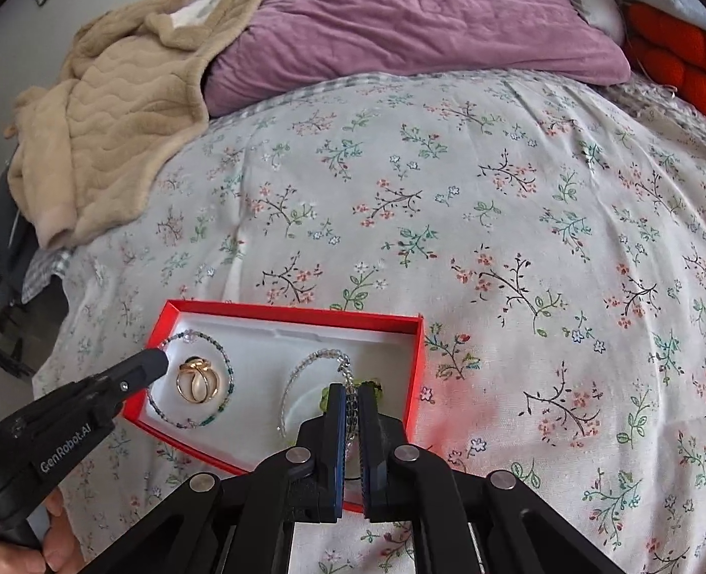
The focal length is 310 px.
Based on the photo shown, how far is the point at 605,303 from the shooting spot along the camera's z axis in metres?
0.166

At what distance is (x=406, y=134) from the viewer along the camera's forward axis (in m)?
0.284

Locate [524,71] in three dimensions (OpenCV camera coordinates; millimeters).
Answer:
(272, -356, 356)

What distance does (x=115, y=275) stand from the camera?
385 mm

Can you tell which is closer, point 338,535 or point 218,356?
point 338,535

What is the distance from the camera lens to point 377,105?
31.6 cm

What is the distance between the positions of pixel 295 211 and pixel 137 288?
0.701 ft

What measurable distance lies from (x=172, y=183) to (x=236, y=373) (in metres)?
0.342

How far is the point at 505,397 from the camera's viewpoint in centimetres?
15.9

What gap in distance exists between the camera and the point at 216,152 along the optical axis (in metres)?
0.364

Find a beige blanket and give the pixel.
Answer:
(109, 124)

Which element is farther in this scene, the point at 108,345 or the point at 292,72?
the point at 292,72

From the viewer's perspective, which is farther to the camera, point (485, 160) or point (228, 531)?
point (485, 160)

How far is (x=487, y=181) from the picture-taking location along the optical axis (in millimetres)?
248

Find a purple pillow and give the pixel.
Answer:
(413, 28)

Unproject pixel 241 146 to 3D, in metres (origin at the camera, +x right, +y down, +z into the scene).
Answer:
(-0.136, -0.175, 0.341)

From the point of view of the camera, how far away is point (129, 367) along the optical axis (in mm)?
139

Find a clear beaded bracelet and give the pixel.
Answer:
[307, 369]

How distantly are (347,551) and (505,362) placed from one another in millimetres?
148

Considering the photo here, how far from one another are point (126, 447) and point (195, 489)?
22.7 centimetres
